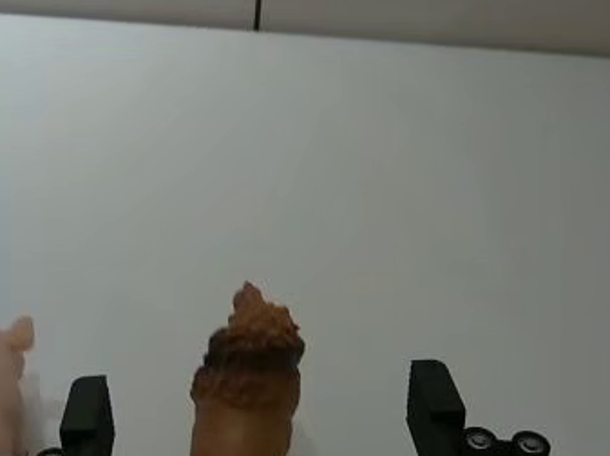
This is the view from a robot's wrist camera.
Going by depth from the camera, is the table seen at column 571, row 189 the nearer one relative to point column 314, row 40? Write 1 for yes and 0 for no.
1

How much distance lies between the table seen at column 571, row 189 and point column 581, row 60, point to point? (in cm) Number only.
16.9

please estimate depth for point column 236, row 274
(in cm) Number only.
33.8

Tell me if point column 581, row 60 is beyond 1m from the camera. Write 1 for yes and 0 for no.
0

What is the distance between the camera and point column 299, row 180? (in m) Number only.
0.399

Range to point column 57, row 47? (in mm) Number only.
483

